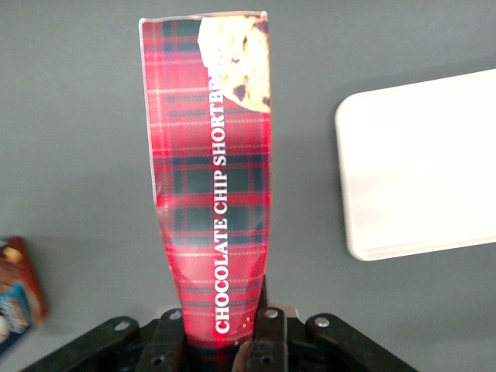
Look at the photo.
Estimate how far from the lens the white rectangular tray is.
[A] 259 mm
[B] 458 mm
B
